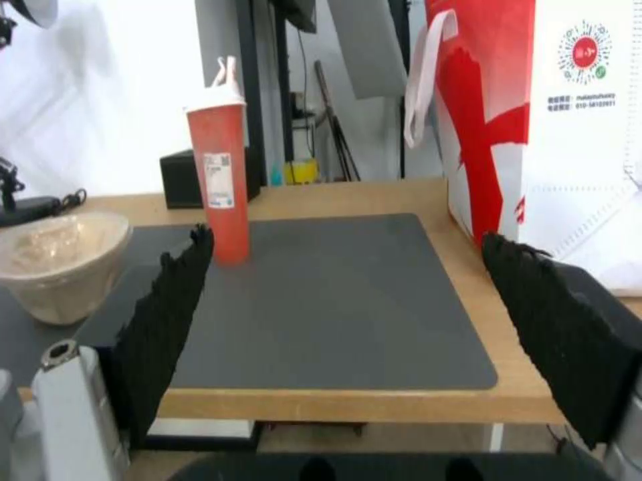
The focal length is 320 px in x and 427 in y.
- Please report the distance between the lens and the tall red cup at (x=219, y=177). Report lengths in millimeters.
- Depth: 457 millimeters.
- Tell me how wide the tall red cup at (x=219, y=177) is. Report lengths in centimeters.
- My estimate is 6.7 centimeters.
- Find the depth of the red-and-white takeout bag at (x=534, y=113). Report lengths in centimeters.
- The camera is 33.3 centimeters from the red-and-white takeout bag at (x=534, y=113).
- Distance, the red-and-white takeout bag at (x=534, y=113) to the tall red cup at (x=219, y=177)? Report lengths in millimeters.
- Close to 388 millimeters.
